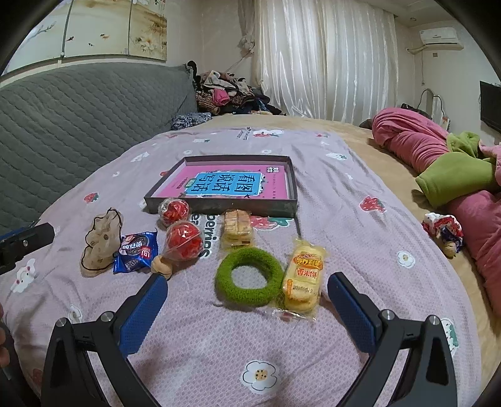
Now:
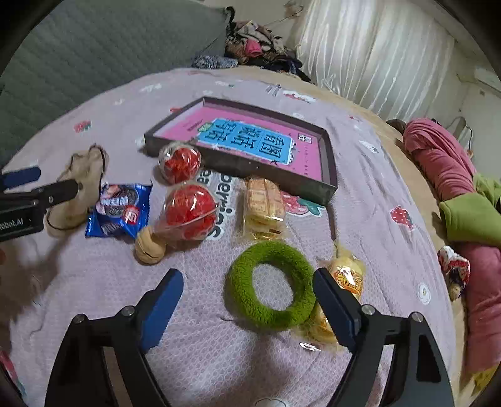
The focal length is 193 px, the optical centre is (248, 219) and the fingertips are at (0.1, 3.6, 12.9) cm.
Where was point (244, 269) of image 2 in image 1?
[224, 268]
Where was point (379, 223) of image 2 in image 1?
[347, 216]
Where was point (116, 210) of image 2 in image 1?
[134, 250]
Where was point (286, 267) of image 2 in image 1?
[257, 263]
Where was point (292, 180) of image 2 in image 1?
[262, 205]
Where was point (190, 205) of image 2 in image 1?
[181, 234]
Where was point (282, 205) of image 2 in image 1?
[251, 224]
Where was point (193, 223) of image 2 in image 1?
[185, 244]
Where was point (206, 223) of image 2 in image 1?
[194, 244]
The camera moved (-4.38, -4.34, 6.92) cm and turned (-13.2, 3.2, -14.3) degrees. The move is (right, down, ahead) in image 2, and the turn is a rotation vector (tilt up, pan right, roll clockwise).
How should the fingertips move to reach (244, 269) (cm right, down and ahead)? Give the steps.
Same point in image 1: (224, 268)
Lens distortion: small
With the camera's turn undone = (224, 268) rotated by (13.2, -3.2, 14.3) degrees = (208, 215)
Disparity in y = 215 - 269 = -54 px
Pixels from centre = 215 - 219 = -4 px
Depth = (focal length × move down - pixels from centre × move ahead) / disparity = (193 × (-4.34) - (-4) × 6.92) / (-54) = (-837.62 - (-27.68)) / (-54) = -809.94 / (-54) = 15.0 cm
Right of the camera = (x - centre x) × depth / focal length = (244 - 248) × 15.0 / 193 = -0.3 cm
Down from the camera = (y - centre y) × depth / focal length = (269 - 219) × 15.0 / 193 = 3.9 cm
From the fingertips = (right, down, depth) - fingertips = (-0.3, 3.9, 15.0) - (0.1, 3.6, 12.9) = (-0.4, 0.3, 2.1) cm
Between the fingers? no
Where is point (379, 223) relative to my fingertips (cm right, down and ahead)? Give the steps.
Same point in image 1: (347, 216)
Lens distortion: too large to triangulate
Depth ≈ 25.7 cm
Right of the camera ≈ 21.0 cm
Down from the camera ≈ 0.6 cm
From the fingertips = (right, down, depth) - fingertips = (21.0, 0.6, 25.7) - (0.1, 3.6, 12.9) = (20.9, -3.0, 12.8) cm
Between the fingers? no
